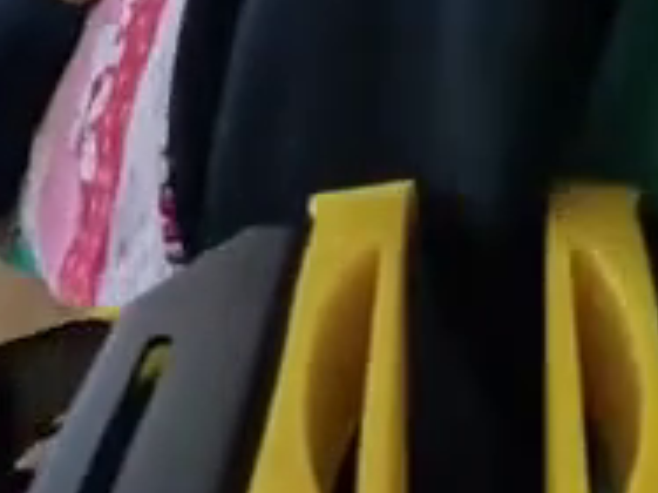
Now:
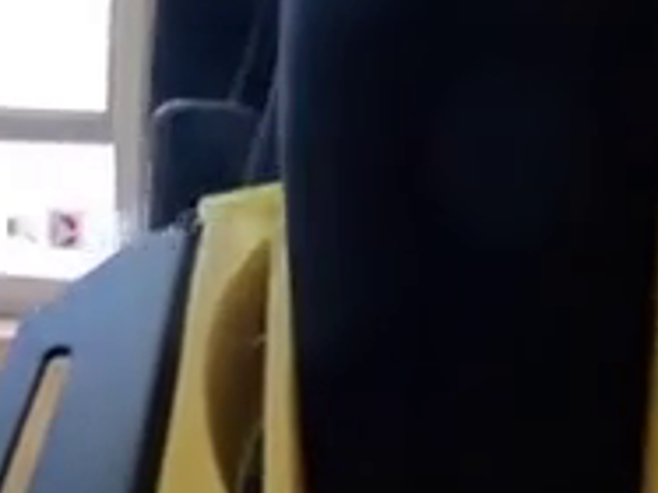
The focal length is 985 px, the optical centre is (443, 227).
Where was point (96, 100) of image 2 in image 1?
out of view
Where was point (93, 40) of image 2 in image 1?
out of view
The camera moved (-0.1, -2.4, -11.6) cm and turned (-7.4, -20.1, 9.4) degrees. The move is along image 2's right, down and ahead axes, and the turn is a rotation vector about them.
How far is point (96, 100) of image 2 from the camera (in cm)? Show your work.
Match in image 1: out of view, so can't triangulate
Estimated depth ≈ 177.6 cm
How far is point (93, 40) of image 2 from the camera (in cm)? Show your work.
Match in image 1: out of view, so can't triangulate
Estimated depth ≈ 176.3 cm
